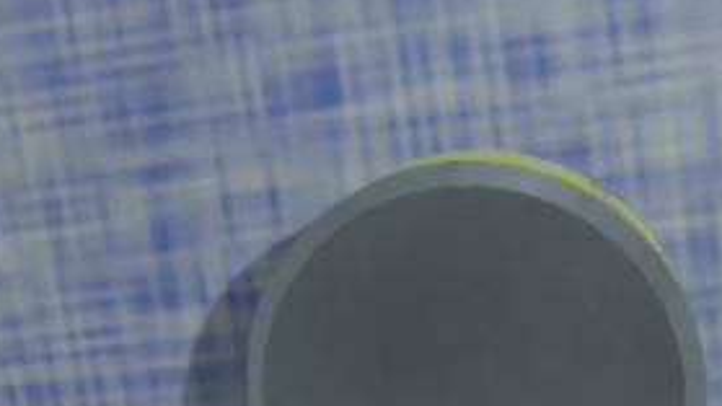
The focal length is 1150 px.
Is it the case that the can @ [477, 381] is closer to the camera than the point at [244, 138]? Yes.
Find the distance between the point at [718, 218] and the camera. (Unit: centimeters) 22.9 cm.
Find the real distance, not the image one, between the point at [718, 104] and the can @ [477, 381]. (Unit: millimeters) 75 mm.
